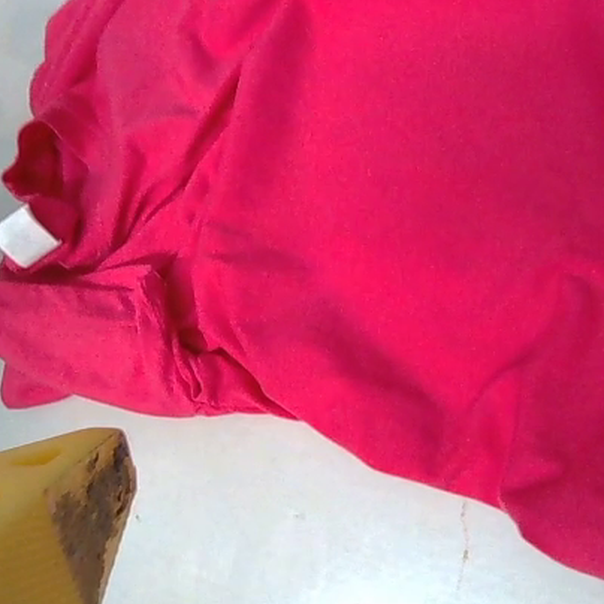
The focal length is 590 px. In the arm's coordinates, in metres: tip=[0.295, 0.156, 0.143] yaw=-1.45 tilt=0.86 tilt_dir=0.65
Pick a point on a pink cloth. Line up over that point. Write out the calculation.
Pink cloth: pixel (458, 181)
Going straight down, the gripper lands at: (565, 427)
Error right in the picture: about -0.036 m
Error up in the picture: about 0.094 m
Picture right, in the arm's axes = (cos(yaw), sin(yaw)) = (cos(-1.45), sin(-1.45)) = (0.121, -0.993)
Picture up, in the arm's axes = (-sin(yaw), cos(yaw)) = (0.993, 0.121)
Move = error right * picture right + error up * picture up = -0.036 * (0.121, -0.993) + 0.094 * (0.993, 0.121) = (0.089, 0.047) m
New position = tip + move = (0.295, 0.156) + (0.089, 0.047) = (0.384, 0.203) m
Distance to move = sqrt(0.089^2 + 0.047^2) = 0.101 m
Lined up to begin with (within 0.02 m)? 0.101 >= 0.02, so no
